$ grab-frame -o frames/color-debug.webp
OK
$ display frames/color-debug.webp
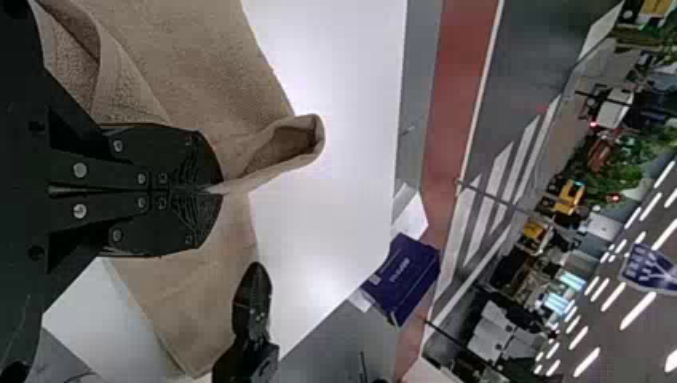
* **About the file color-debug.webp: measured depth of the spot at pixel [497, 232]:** 6.24 meters
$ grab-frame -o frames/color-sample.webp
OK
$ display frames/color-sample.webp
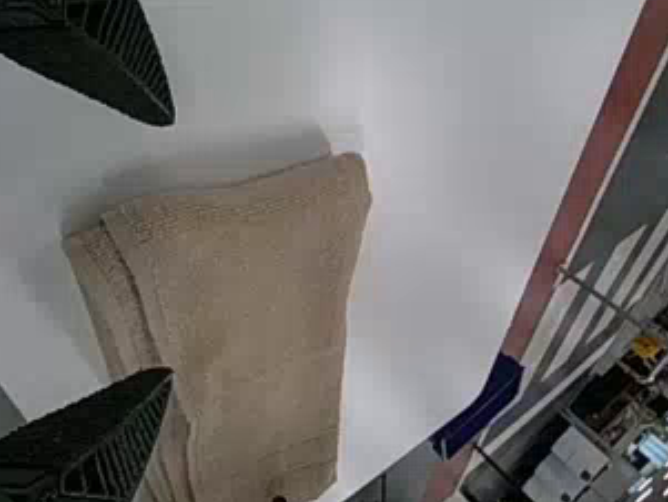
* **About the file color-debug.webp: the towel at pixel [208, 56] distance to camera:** 0.33 meters
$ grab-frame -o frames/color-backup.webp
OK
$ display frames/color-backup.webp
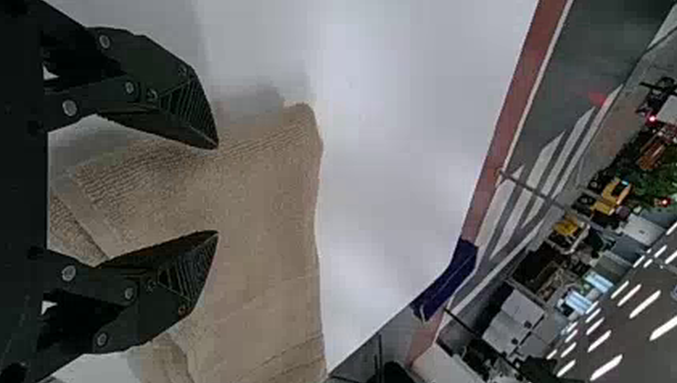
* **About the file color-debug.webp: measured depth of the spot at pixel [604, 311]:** 7.27 meters
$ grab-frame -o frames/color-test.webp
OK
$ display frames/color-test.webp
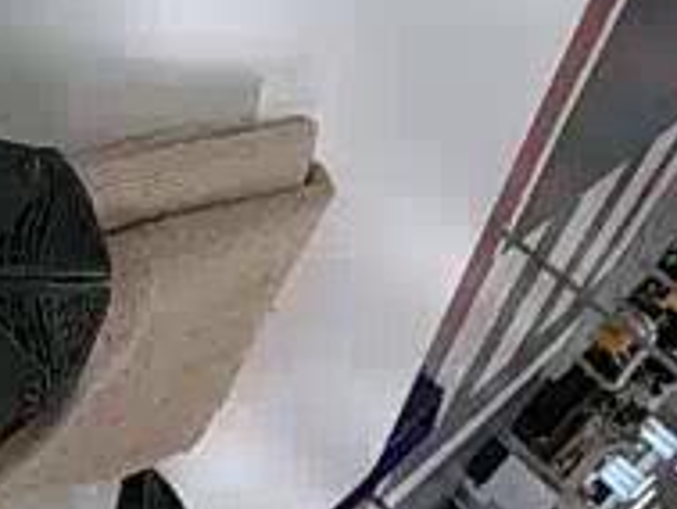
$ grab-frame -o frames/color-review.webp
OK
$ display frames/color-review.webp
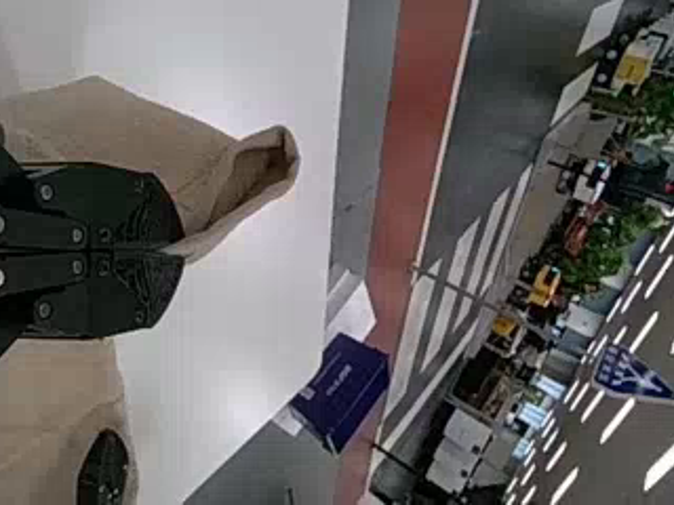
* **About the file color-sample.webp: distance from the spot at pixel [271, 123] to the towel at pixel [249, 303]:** 0.13 meters
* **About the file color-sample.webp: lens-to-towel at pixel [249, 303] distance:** 0.34 meters
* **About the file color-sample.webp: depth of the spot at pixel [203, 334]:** 0.33 meters
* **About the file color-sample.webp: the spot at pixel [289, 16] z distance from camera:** 0.25 meters
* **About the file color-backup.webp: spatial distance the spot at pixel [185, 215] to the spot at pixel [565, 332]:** 9.71 meters
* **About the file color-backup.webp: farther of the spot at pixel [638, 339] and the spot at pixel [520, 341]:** the spot at pixel [520, 341]
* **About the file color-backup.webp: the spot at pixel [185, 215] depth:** 0.23 meters
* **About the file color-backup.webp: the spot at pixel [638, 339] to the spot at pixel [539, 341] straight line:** 1.92 meters
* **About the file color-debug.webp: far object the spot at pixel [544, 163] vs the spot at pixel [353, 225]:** the spot at pixel [544, 163]
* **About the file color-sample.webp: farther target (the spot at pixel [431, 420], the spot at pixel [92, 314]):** the spot at pixel [431, 420]
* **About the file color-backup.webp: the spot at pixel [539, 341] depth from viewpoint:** 7.60 meters
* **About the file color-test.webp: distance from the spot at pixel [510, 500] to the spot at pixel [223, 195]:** 8.63 meters
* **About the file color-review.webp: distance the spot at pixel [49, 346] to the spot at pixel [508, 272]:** 7.88 meters
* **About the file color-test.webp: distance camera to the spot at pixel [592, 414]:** 8.98 meters
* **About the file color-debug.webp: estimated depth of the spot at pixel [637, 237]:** 8.07 meters
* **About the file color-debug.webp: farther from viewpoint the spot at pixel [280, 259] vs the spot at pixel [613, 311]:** the spot at pixel [613, 311]
